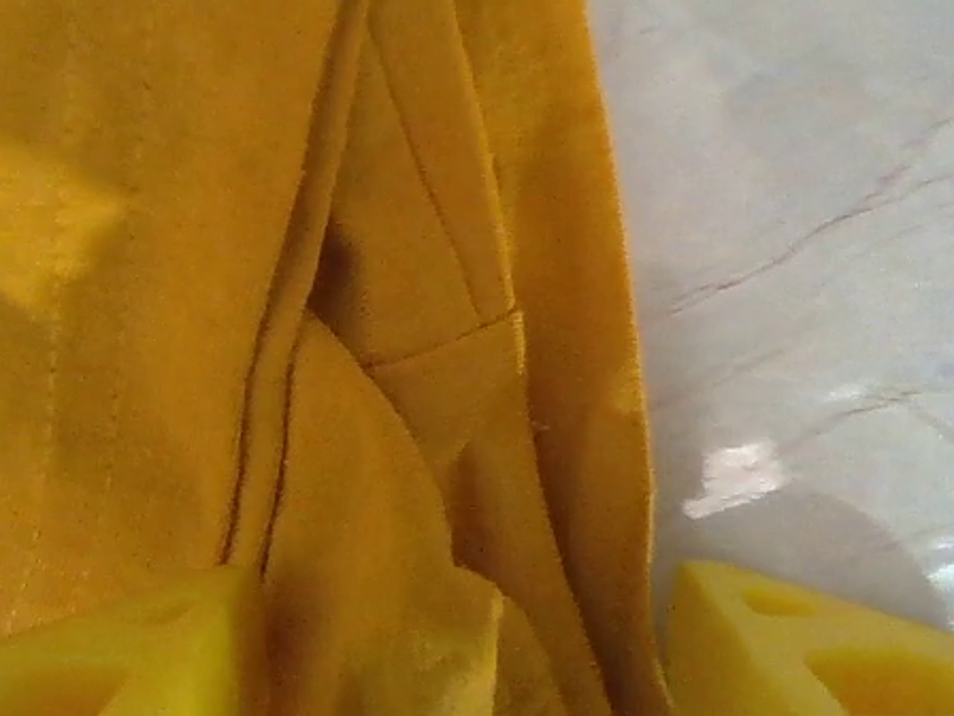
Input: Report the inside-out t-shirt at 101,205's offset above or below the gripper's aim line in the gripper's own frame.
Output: Up by 1.5in.
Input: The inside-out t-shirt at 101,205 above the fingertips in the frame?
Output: Yep.
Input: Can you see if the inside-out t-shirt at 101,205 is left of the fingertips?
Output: Yep.
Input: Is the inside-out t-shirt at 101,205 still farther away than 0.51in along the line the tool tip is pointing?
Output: Yep.
